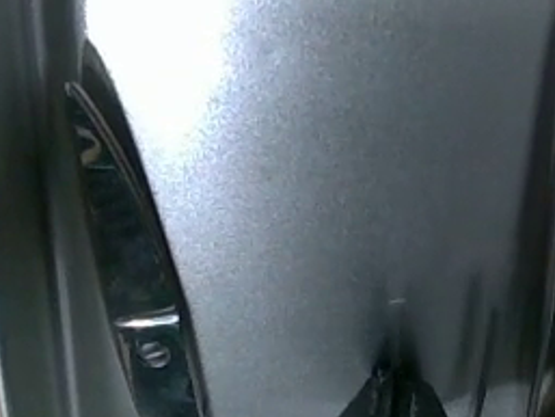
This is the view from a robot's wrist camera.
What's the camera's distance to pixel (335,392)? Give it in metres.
Estimated at 0.147 metres.
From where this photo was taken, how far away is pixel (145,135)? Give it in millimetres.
The camera is 119 millimetres from pixel (145,135).
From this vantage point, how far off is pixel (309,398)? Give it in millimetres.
It's roughly 148 millimetres from the lens.
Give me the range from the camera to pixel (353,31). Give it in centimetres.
11.2 centimetres.
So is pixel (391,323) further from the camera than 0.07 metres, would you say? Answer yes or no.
Yes.
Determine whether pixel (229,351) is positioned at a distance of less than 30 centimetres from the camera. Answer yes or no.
Yes.
